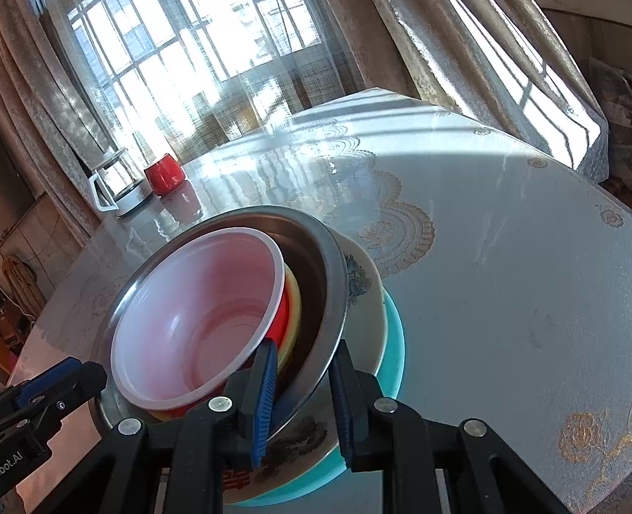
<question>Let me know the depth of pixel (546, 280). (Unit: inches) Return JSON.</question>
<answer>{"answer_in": 7}</answer>
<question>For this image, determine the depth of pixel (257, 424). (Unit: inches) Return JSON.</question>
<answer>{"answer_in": 3}</answer>
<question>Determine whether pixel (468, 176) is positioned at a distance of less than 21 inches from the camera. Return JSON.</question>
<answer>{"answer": true}</answer>
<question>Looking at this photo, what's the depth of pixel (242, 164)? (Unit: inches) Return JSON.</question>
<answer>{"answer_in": 23}</answer>
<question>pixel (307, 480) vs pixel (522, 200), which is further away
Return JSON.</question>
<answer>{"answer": "pixel (522, 200)"}</answer>
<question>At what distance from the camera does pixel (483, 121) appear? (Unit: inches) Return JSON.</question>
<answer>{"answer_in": 30}</answer>
